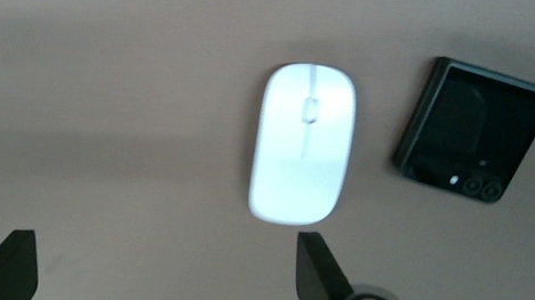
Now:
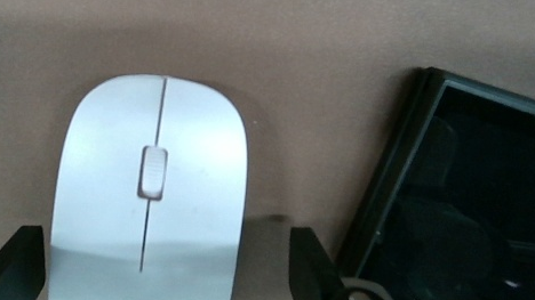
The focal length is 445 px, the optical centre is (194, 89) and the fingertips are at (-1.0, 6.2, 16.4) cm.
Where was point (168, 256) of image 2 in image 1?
[315, 150]
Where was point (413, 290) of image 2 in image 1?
[432, 169]
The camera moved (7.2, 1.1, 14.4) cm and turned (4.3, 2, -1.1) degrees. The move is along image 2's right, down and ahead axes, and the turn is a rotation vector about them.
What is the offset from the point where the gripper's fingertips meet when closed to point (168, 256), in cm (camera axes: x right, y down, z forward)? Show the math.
Same point in image 1: (315, 150)
Lens distortion: small
With the camera's turn undone = (315, 150) rotated by (-4.3, -2, 1.1) degrees = (298, 186)
Parallax in x = 298 − 168 = 130 px
Pixels from centre = 298 − 194 = 104 px
Depth = (focal length × move right − pixels from centre × move ahead) / parallax = (445 × 7.2 − 104 × 14.4) / 130 = (3204 − 1497.6) / 130 = 1706.4 / 130 = 13.1 cm
Right of the camera = (x − centre x) × depth / focal length = (168 − 194) × 13.1 / 445 = -0.8 cm
Down from the camera = (y − centre y) × depth / focal length = (256 − 89) × 13.1 / 445 = 4.9 cm
Offset = (right, down, depth) − fingertips = (-0.8, 4.9, 13.1) − (-1.0, 6.2, 16.4) = (0.2, -1.3, -3.3) cm
Between the fingers? maybe
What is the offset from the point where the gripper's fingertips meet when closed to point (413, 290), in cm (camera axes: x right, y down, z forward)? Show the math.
Same point in image 1: (432, 169)
Lens distortion: small
With the camera's turn undone = (432, 169) rotated by (-4.3, -2, 1.1) degrees = (414, 207)
Parallax in y = 207 − 290 = -83 px
Pixels from centre = 207 − 89 = 118 px
Depth = (focal length × move down − pixels from centre × move ahead) / parallax = (445 × 1.1 − 118 × 14.4) / (-83) = (489.5 − 1699.2) / (-83) = -1209.7 / (-83) = 14.6 cm
Right of the camera ≈ 7.3 cm
Down from the camera ≈ 6.7 cm
Offset = (right, down, depth) − fingertips = (7.3, 6.7, 14.6) − (-1.0, 6.2, 16.4) = (8.3, 0.5, -1.8) cm
Between the fingers? no
